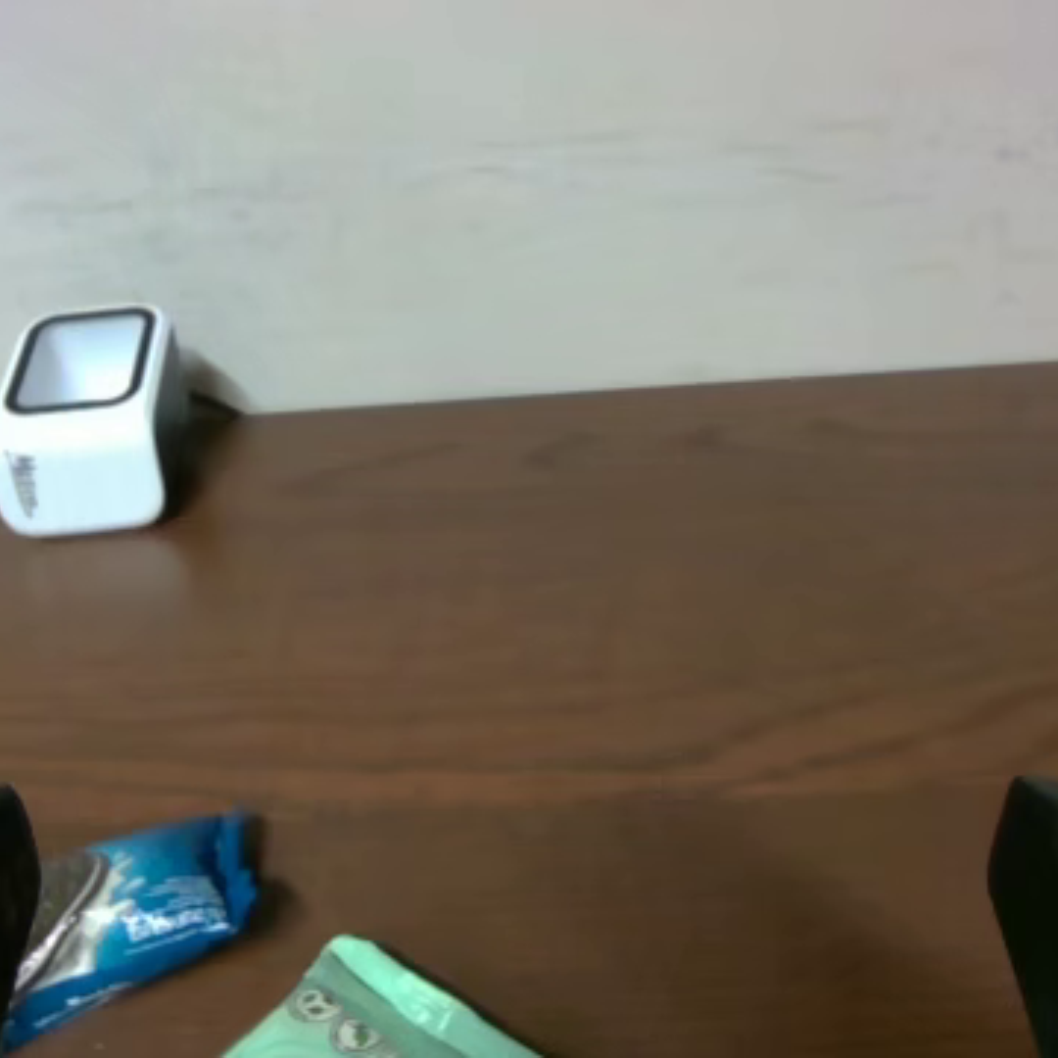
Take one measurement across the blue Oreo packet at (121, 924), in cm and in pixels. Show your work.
True size ≈ 4.1 cm
Edges: (84, 851), (149, 979)
Apparent size = √((149 - 84)² + (979 - 851)²) = 144 px
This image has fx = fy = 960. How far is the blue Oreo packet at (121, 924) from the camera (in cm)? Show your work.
Depth = focal length × true size / apparent size = 960 × 4.1 / 144 = 27.3 cm
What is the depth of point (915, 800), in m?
0.312
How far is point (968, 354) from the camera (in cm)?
61.4
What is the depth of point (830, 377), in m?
0.617
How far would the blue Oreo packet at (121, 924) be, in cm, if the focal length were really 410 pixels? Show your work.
Depth = focal length × true size / apparent size = 410 × 4.1 / 144 = 11.7 cm
